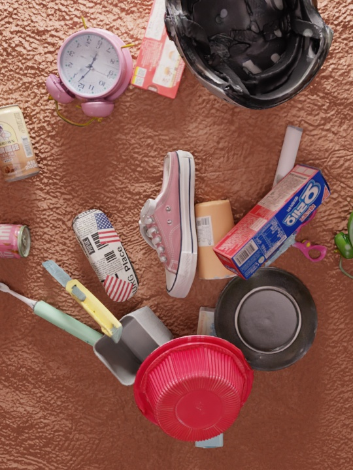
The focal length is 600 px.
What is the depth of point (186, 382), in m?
0.91
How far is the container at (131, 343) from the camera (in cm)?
100.3
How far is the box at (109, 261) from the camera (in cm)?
99.3
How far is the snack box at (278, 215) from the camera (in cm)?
94.8
